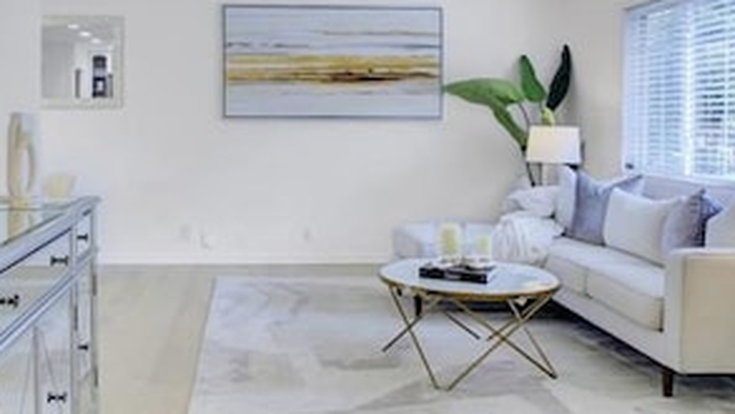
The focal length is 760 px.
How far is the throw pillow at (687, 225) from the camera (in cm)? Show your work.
Edge pixels: (698, 190), (666, 259)
Actual size ≈ 37.7 cm
Size in the image = √((698 − 666)² + (259 − 190)²) = 76 px
Depth = focal length × actual size / size in the image = 760 × 37.7 / 76 = 377.0 cm
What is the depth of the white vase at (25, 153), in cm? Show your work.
Edge pixels: (22, 111), (22, 207)
Actual size ≈ 26.0 cm
Size in the image = 207 − 111 = 96 px
Depth = focal length × actual size / size in the image = 760 × 26.0 / 96 = 205.8 cm
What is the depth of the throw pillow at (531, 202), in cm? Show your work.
Edge pixels: (506, 197), (557, 203)
Actual size ≈ 34.9 cm
Size in the image = √((557 − 506)² + (203 − 197)²) = 51 px
Depth = focal length × actual size / size in the image = 760 × 34.9 / 51 = 520.1 cm
